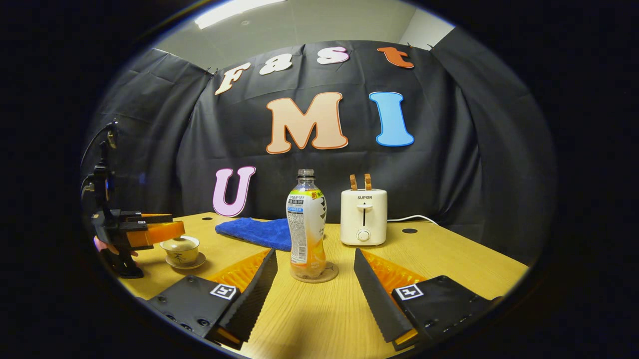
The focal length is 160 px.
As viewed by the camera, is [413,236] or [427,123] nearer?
[413,236]

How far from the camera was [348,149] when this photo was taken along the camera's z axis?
66.8 centimetres

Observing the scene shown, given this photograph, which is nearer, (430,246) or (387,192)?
(430,246)

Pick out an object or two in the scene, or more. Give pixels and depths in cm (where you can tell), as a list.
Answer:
- white toaster (363, 217): 40.0 cm
- teacup (182, 250)
- water bottle (306, 224)
- round coaster (329, 271): 27.6 cm
- wooden table (449, 259)

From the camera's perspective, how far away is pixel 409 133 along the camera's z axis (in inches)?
23.59

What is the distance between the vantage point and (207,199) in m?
0.846

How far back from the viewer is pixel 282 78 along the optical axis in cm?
71.2

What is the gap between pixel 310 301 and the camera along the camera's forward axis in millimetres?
182

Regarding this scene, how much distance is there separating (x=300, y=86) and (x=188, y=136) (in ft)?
2.850

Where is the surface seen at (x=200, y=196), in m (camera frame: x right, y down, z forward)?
(-0.791, 0.096, 0.845)

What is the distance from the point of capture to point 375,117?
2.072 feet

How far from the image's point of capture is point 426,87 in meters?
0.552

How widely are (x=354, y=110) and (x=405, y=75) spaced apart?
41.9cm

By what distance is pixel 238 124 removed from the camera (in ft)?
2.622

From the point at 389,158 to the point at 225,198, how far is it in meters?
0.901

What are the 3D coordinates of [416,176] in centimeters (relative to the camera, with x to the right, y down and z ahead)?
(41.3, -3.5, 60.2)

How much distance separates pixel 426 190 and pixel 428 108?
443 millimetres

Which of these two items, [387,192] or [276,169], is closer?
[387,192]
